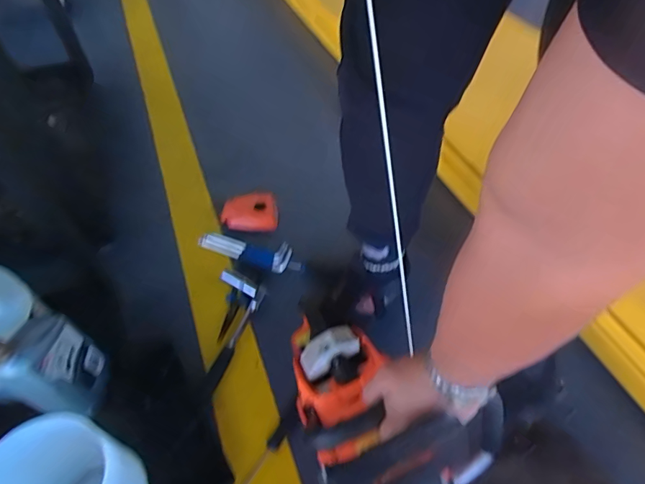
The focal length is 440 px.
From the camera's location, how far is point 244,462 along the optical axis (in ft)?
2.28

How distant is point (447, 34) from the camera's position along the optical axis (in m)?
0.47

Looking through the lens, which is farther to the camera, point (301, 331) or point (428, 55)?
point (301, 331)

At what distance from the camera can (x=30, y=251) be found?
1.01m

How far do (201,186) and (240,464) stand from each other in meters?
0.84

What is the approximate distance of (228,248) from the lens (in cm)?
99.5

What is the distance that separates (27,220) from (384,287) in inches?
33.80

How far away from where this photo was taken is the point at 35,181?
108.9 centimetres

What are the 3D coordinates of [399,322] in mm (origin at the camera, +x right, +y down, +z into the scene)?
(145, 153, 837)

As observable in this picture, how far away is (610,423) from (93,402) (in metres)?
0.82

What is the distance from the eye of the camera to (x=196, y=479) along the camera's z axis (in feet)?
2.12

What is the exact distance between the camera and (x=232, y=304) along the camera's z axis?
2.928 feet

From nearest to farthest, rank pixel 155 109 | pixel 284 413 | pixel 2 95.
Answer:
pixel 284 413
pixel 2 95
pixel 155 109

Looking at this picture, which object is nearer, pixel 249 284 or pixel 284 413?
pixel 284 413

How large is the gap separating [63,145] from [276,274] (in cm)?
72.9

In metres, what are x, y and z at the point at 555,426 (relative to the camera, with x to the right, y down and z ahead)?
(0.382, 0.303, 0.724)

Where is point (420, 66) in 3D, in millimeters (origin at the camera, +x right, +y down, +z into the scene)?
(107, -192, 483)

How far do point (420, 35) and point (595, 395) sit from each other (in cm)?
64.5

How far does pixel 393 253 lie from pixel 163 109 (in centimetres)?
96.9

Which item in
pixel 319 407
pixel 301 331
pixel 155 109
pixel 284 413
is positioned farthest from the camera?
pixel 155 109

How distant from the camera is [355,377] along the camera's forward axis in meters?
0.59

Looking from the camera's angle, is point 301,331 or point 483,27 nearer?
point 483,27

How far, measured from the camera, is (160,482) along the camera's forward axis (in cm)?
62.5
